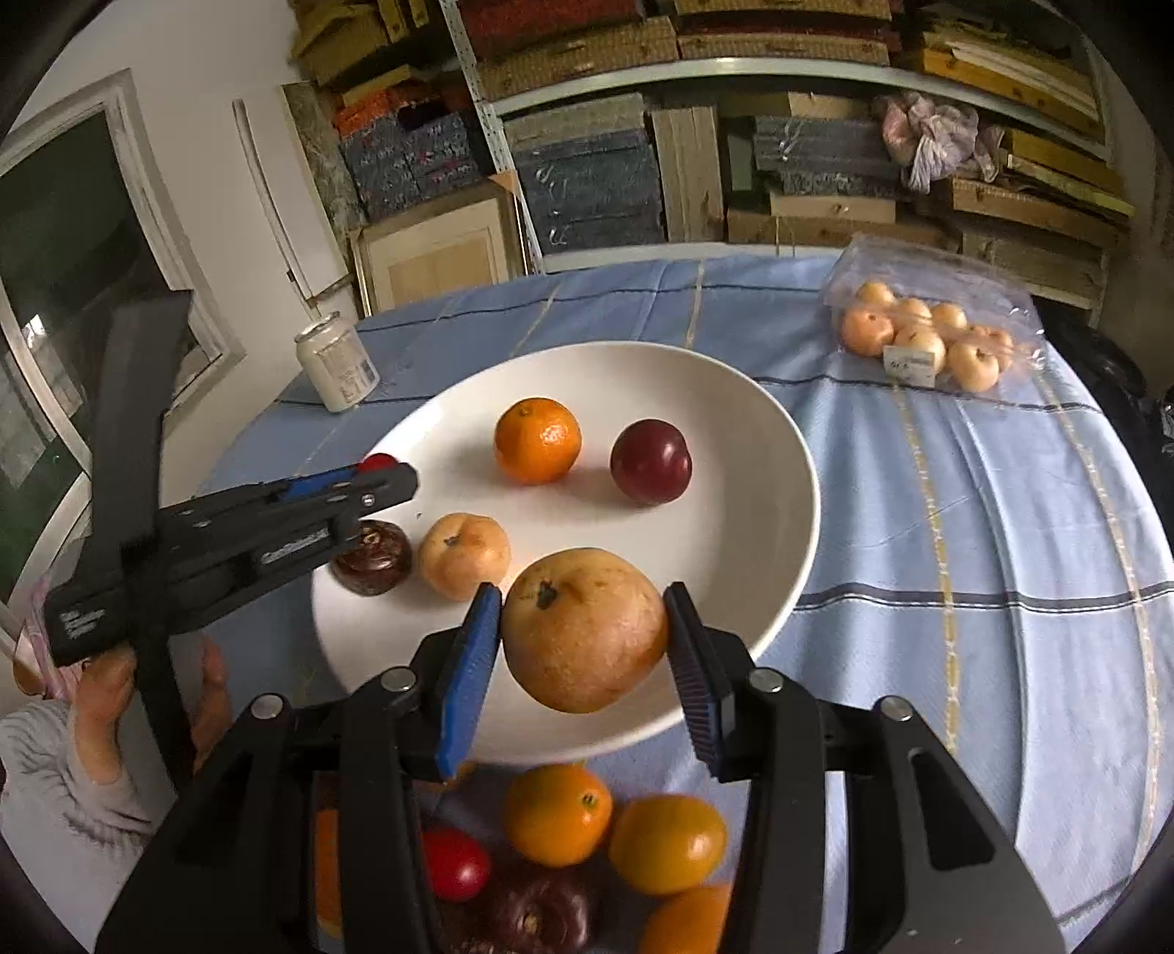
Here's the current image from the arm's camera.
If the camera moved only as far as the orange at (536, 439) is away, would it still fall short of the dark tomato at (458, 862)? No.
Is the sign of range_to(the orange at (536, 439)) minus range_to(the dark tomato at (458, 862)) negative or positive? Positive.
